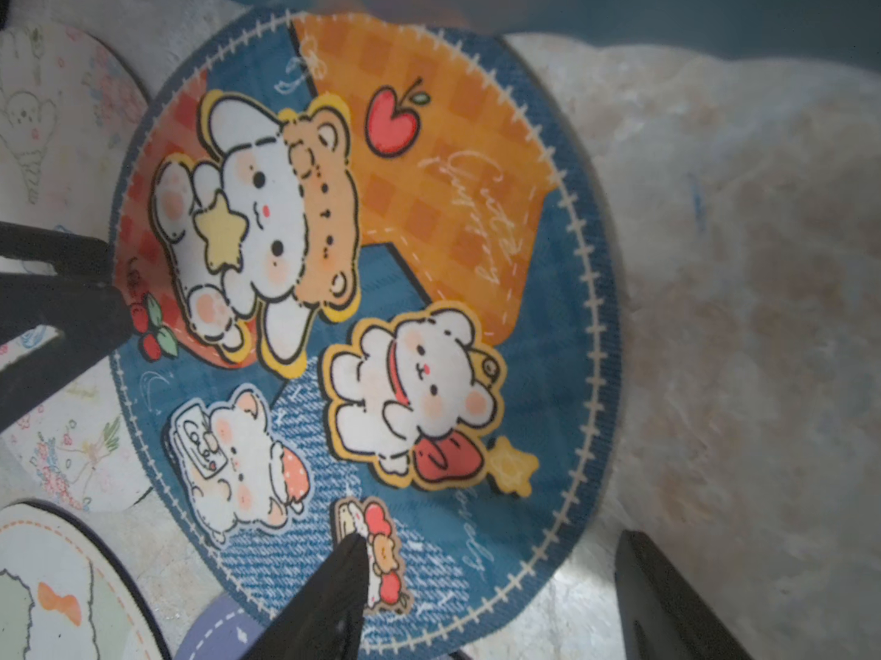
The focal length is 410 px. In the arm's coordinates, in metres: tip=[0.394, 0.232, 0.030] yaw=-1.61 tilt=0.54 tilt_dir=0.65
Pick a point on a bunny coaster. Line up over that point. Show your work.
Bunny coaster: at (369, 364)
Spot straight below the gripper: (513, 517)
Error right in the picture ≈ -0.044 m
Error up in the picture ≈ 0.035 m
Picture right, in the arm's axes = (cos(yaw), sin(yaw)) = (cos(-1.61), sin(-1.61)) = (-0.039, -0.999)
Picture up, in the arm's axes = (-sin(yaw), cos(yaw)) = (0.999, -0.039)
Move = error right × picture right + error up × picture up = -0.044 × (-0.039, -0.999) + 0.035 × (0.999, -0.039) = (0.037, 0.043) m
Goal = tip + move = (0.394, 0.232) + (0.037, 0.043) = (0.431, 0.275) m
Length of the move = √(0.037² + 0.043²) = 0.057 m
Lined up already (within 0.02 m)? 0.057 ≥ 0.02, so no
